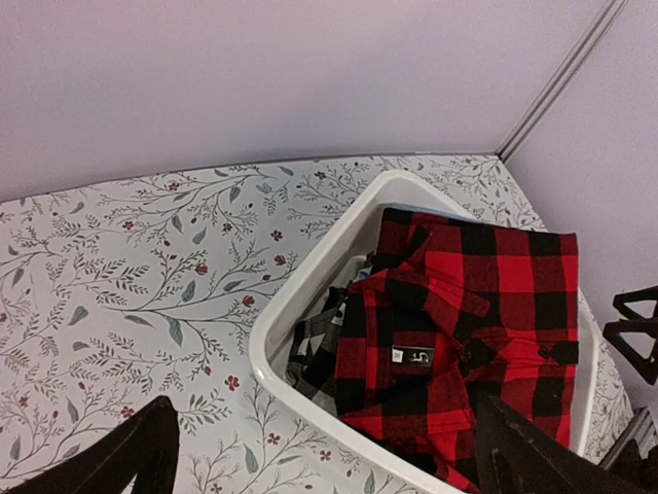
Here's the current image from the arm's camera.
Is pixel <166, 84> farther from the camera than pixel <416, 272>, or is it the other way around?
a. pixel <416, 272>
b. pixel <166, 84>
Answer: b
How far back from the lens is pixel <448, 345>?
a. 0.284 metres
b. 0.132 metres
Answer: a
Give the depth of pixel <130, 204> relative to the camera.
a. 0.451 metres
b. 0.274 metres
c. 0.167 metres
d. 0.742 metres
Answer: a
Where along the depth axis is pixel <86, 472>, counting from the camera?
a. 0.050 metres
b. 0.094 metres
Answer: a
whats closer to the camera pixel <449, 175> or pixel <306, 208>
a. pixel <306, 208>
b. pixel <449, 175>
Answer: a
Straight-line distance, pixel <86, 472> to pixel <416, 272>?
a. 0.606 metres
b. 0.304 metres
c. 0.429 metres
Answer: b
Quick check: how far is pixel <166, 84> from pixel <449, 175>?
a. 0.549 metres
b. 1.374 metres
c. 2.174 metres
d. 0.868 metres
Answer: a
